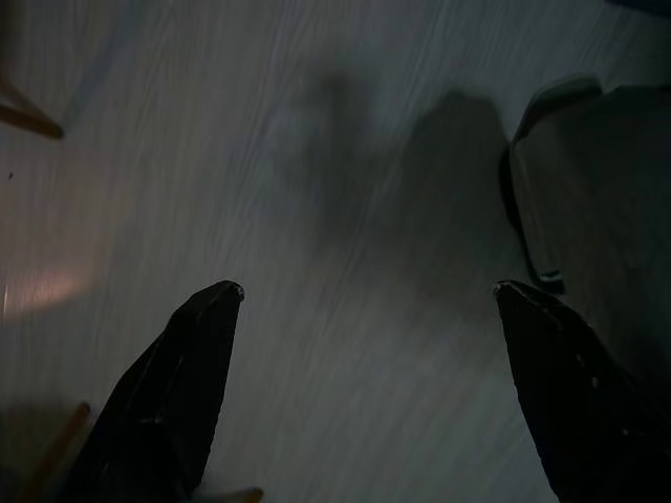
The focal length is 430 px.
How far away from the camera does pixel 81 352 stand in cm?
74.1

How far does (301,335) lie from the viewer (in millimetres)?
657

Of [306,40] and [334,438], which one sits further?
[334,438]

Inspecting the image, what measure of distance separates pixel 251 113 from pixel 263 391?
0.44 metres

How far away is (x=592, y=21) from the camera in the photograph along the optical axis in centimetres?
47.6

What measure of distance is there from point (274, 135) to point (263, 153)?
0.03m

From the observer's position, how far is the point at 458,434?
0.64 m

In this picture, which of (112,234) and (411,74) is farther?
(112,234)

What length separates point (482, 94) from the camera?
1.683 ft

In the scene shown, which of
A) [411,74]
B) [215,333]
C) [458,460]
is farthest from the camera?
[458,460]

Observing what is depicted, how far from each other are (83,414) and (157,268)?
336 mm

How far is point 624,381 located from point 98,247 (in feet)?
2.42

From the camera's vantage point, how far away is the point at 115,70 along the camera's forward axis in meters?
0.58

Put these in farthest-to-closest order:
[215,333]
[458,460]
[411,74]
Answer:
[458,460] → [411,74] → [215,333]

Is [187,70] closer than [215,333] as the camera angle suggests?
No

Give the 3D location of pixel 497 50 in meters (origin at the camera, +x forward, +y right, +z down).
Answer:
(0.491, 0.182, -0.230)

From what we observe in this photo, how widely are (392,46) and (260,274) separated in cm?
35.5

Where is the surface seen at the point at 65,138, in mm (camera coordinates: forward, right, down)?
(629, -408, -164)

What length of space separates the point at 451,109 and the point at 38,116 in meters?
0.58

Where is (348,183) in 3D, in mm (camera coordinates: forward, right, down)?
(570, 11, -87)

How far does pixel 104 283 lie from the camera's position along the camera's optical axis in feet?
2.25

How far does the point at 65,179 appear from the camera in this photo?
64.9 centimetres

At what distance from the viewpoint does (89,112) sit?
0.61 m
